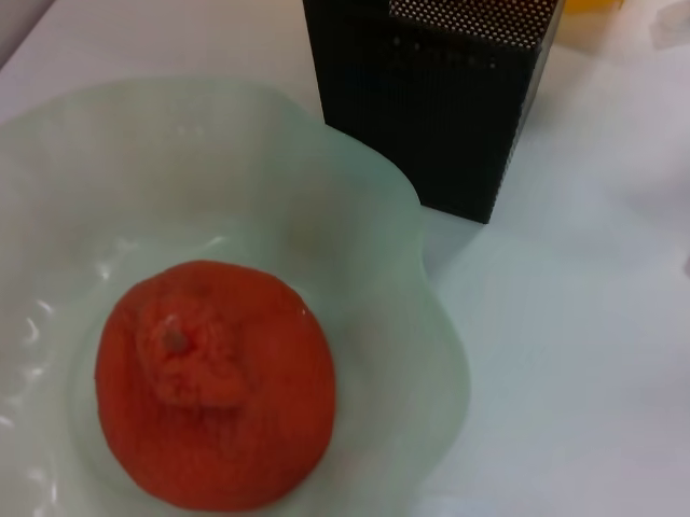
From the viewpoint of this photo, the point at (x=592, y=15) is 315 mm away.
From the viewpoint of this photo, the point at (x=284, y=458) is 192 mm away.
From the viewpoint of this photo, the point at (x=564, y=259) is 271 mm away.
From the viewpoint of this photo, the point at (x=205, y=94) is 256 mm away.
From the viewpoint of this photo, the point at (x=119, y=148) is 272 mm away.
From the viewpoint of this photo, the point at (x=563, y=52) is 309 mm away.
